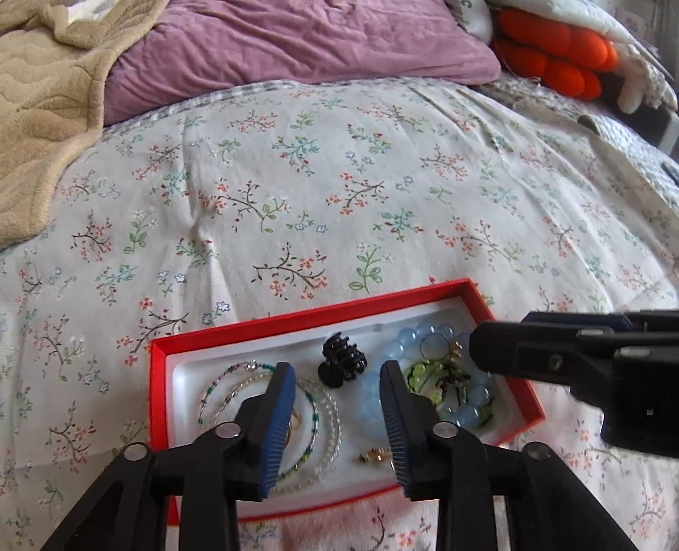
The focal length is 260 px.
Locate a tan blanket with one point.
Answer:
(46, 106)

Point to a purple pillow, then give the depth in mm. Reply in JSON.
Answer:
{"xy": [296, 38], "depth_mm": 399}

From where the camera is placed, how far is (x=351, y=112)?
1.061 feet

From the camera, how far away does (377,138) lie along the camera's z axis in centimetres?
30.8

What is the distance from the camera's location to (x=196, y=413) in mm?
131

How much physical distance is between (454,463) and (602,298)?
0.267m

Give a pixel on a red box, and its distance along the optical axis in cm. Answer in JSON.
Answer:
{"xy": [158, 383], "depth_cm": 12.5}

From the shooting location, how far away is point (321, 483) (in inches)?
4.57

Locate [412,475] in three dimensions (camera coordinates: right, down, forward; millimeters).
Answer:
(17, 46, 63)

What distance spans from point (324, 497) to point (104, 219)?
0.304 m

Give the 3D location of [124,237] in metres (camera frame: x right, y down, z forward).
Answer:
(-0.204, -0.045, 0.241)

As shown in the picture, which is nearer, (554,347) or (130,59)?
(554,347)

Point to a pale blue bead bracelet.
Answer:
(405, 339)

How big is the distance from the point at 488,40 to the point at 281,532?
0.930 metres

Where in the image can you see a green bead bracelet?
(418, 373)

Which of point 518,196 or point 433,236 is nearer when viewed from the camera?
point 433,236

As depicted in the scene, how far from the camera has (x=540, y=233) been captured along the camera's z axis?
0.258m

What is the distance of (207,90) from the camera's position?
0.397m

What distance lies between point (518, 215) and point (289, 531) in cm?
32.3

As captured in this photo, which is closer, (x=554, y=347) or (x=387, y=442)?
(x=554, y=347)

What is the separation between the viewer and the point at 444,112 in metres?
0.344

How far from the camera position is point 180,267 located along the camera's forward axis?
0.224 meters
